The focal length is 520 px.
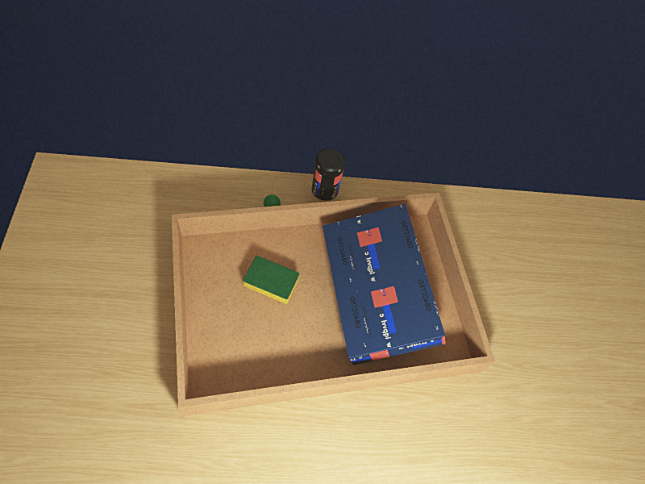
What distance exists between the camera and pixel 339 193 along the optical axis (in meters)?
1.258

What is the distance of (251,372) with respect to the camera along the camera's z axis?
3.342 ft

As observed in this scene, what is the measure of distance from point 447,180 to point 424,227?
1.070m

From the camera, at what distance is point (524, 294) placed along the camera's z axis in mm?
1174

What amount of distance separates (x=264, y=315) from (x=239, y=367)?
11.8cm

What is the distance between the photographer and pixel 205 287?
1.096m

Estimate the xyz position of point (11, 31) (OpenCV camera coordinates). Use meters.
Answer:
(-1.434, -0.973, 2.389)

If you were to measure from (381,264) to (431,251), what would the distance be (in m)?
0.189

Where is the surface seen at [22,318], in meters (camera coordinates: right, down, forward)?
(-0.593, 0.151, 1.025)

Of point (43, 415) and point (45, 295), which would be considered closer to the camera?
point (43, 415)

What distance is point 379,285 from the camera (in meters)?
1.046

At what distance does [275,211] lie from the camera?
1127 millimetres

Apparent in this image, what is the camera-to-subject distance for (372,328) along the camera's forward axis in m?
1.008

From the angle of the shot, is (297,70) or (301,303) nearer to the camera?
(301,303)

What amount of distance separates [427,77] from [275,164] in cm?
93.1

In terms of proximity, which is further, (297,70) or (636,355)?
(297,70)

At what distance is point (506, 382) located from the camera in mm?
1068
